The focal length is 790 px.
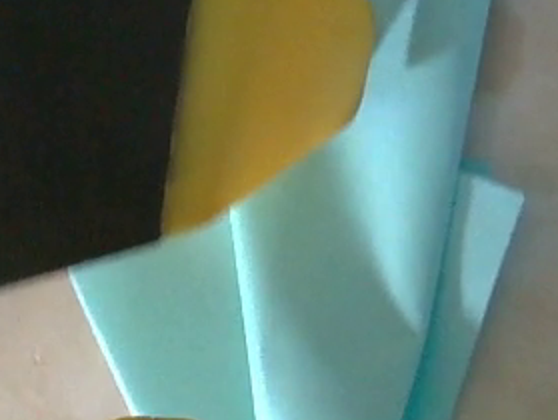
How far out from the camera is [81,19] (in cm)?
6.4

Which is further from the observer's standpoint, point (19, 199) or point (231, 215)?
point (231, 215)

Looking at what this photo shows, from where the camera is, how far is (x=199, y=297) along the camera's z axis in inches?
5.11

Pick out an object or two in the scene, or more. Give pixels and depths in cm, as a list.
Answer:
- layered paper (349, 255): 11.7 cm

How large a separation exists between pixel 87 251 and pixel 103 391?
0.076 meters

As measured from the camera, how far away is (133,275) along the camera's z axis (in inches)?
5.33

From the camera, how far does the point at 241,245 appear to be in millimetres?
125

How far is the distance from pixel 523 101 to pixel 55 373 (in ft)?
0.311

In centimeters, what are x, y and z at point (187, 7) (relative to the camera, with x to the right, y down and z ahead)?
(-0.8, -1.8, 7.0)

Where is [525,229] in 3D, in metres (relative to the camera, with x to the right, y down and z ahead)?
(0.030, 0.002, 0.105)

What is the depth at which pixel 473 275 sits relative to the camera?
0.357ft

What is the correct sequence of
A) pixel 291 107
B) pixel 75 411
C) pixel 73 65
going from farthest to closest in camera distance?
1. pixel 75 411
2. pixel 291 107
3. pixel 73 65

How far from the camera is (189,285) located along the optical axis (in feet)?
0.427

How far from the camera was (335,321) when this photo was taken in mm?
119

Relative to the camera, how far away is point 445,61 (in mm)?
107

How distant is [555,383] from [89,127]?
0.069 metres

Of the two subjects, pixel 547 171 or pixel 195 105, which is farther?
pixel 547 171
